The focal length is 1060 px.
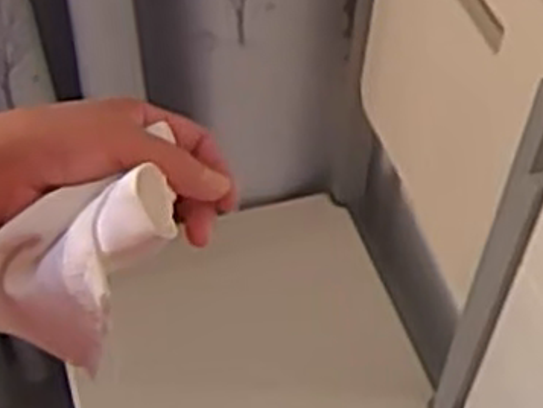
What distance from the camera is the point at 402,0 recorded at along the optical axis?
1.037 metres

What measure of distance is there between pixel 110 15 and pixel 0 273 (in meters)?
0.505

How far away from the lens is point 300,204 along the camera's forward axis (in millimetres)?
1271

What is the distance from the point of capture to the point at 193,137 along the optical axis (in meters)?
0.529

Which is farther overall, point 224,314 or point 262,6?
point 224,314

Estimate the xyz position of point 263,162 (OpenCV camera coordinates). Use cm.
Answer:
(-0.9, -5.1, 127.8)

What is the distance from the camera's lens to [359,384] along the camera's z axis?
1.126 m

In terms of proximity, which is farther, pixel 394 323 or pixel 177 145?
pixel 394 323

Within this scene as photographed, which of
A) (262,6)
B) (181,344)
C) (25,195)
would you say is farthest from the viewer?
(181,344)

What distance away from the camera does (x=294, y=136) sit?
126.7cm

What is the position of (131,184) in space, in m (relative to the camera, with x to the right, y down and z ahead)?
(-0.057, -0.008, 0.430)

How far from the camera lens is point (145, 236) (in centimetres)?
43.1

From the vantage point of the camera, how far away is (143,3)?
1041mm

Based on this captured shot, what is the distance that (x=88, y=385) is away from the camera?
1.145 metres

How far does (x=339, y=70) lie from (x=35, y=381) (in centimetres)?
58.2

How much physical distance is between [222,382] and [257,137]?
0.935ft

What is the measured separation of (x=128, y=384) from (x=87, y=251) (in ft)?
2.375

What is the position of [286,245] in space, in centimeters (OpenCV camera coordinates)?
(1.8, 4.9, 124.7)

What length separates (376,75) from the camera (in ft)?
3.634

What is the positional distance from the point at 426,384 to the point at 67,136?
723mm

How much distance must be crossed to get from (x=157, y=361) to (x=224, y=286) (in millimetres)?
120

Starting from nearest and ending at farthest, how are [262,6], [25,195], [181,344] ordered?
1. [25,195]
2. [262,6]
3. [181,344]
